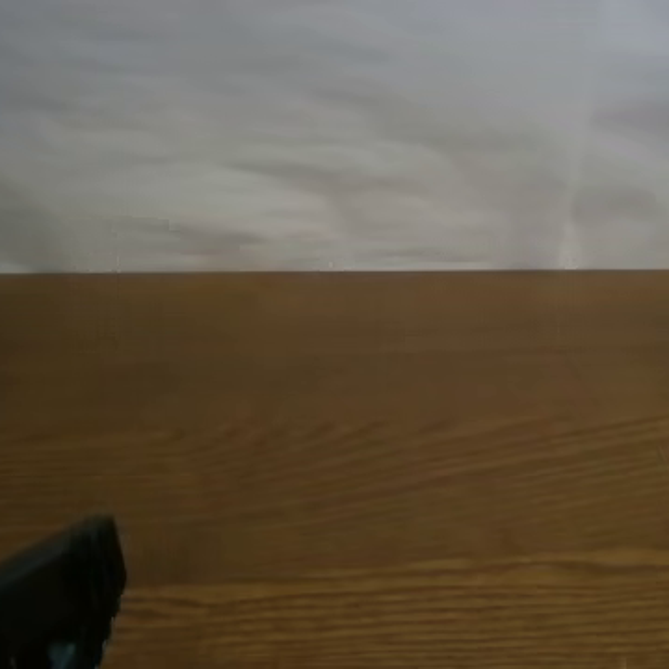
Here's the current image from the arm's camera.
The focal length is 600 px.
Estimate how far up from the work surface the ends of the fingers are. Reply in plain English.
The fingertips are 0.180 meters off the work surface.
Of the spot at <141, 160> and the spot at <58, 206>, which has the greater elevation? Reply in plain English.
The one that's higher is the spot at <141, 160>.
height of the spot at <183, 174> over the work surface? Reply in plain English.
Measured up from the work surface, the spot at <183, 174> is at 0.102 meters.
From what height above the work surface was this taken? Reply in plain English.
The camera is 0.259 meters above the work surface.
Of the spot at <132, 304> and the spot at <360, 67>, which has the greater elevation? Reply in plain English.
Of the spot at <132, 304> and the spot at <360, 67>, the spot at <360, 67> is higher.
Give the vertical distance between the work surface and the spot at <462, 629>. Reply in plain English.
Relative to the work surface, the height of the spot at <462, 629> is 0.000 meters.
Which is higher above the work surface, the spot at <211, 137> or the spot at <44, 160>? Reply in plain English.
Of the spot at <211, 137> and the spot at <44, 160>, the spot at <211, 137> is higher.
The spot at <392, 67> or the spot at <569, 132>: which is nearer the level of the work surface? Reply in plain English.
Of the spot at <392, 67> and the spot at <569, 132>, the spot at <569, 132> is lower.
